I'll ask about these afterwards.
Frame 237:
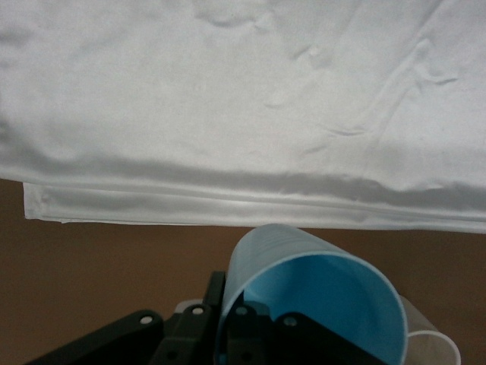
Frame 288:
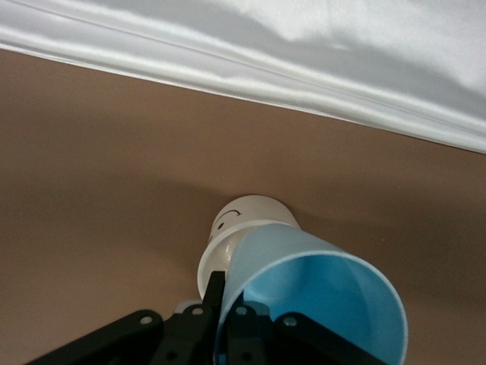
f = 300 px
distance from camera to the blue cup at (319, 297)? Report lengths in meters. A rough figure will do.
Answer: Approximately 0.18 metres
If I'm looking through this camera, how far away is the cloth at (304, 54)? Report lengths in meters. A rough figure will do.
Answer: Approximately 0.25 metres
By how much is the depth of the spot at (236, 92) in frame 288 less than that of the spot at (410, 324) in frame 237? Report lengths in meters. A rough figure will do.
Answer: 0.06 metres
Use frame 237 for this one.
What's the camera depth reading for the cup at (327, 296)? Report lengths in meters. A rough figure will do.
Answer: Approximately 0.18 metres
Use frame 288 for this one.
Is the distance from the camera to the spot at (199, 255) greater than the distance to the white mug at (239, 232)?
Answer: Yes
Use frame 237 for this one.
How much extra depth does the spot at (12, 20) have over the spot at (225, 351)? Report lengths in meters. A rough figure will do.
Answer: Approximately 0.20 metres
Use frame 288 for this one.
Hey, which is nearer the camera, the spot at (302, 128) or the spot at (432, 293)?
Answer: The spot at (302, 128)
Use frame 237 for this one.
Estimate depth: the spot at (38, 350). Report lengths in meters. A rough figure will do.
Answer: Approximately 0.40 metres
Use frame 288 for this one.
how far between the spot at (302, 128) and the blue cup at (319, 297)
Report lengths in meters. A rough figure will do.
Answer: Approximately 0.15 metres
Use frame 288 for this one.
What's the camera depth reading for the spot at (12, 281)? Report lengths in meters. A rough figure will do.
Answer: Approximately 0.31 metres
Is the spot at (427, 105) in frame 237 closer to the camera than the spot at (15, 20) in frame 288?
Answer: No
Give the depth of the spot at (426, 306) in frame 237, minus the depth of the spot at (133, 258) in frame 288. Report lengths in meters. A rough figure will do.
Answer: 0.10 metres
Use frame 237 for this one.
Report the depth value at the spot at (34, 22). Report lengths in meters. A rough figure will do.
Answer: Approximately 0.31 metres
